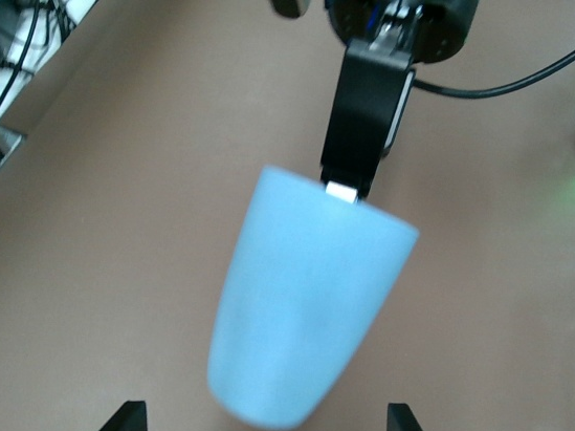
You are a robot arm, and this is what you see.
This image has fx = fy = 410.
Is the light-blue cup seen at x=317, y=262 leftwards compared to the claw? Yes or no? no
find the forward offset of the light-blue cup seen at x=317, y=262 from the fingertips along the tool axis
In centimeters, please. approximately 7.6 cm
